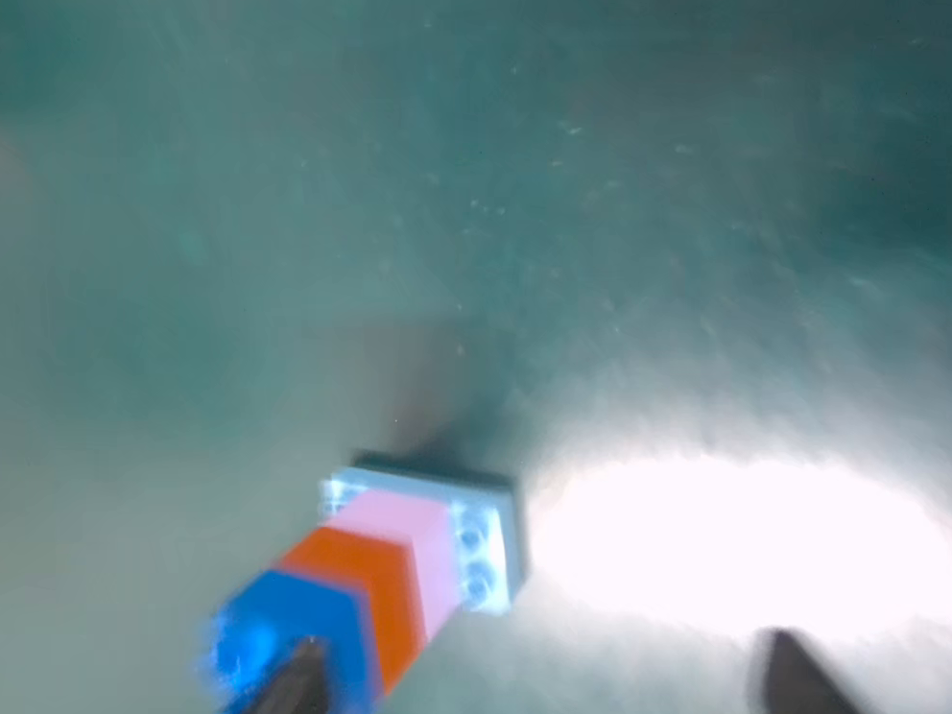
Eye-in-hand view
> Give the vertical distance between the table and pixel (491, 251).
0.000 meters
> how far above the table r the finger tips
0.090 meters
